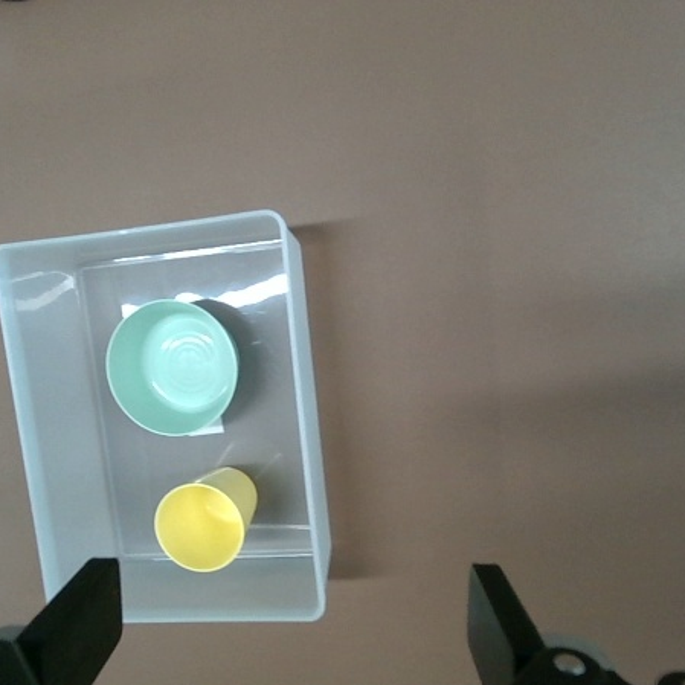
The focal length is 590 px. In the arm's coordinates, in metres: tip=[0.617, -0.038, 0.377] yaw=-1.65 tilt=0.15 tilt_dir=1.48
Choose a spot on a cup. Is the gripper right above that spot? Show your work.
Cup: pixel (202, 519)
Where the gripper would land: (385, 404)
Error right in the picture ≈ -0.166 m
Error up in the picture ≈ -0.101 m
Picture right, in the arm's axes = (cos(yaw), sin(yaw)) = (cos(-1.65), sin(-1.65)) = (-0.079, -0.997)
Picture up, in the arm's axes = (-sin(yaw), cos(yaw)) = (0.997, -0.079)
Move = error right * picture right + error up * picture up = -0.166 * (-0.079, -0.997) + (-0.101) * (0.997, -0.079) = (-0.088, 0.173) m
Target = tip + move = (0.617, -0.038) + (-0.088, 0.173) = (0.529, 0.135) m
Length of the move = sqrt((-0.088)^2 + 0.173^2) = 0.194 m
Lined up (within 0.02 m)? 0.194 >= 0.02, so no
